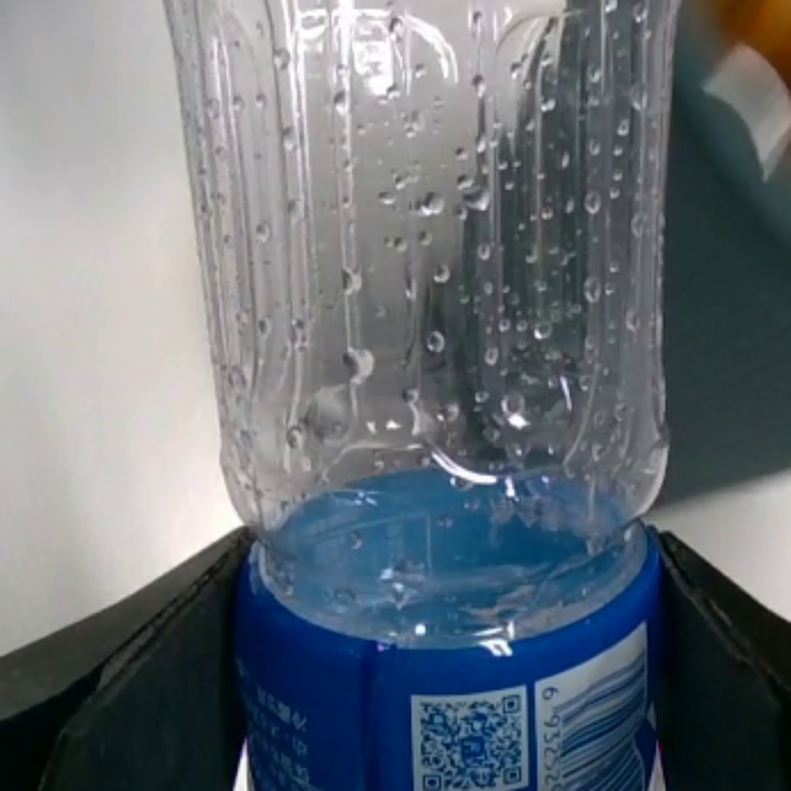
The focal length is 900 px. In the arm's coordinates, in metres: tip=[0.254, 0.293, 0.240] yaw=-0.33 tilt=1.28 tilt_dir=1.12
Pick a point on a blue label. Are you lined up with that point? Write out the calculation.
Blue label: pixel (440, 769)
Where the gripper would land if lowered straight down: (456, 552)
Gap right in the picture ≈ -0.013 m
Gap up in the picture ≈ -0.036 m
Picture right, in the arm's axes = (cos(yaw), sin(yaw)) = (cos(-0.33), sin(-0.33)) = (0.946, -0.324)
Picture up, in the arm's axes = (-sin(yaw), cos(yaw)) = (0.324, 0.946)
Move = gap right · picture right + gap up · picture up = -0.013 · (0.946, -0.324) + (-0.036) · (0.324, 0.946) = (-0.024, -0.030) m
New position = tip + move = (0.254, 0.293) + (-0.024, -0.030) = (0.230, 0.263) m
Distance to move = √((-0.024)² + (-0.030)²) = 0.038 m
Lined up (within 0.02 m)? 0.038 ≥ 0.02, so no
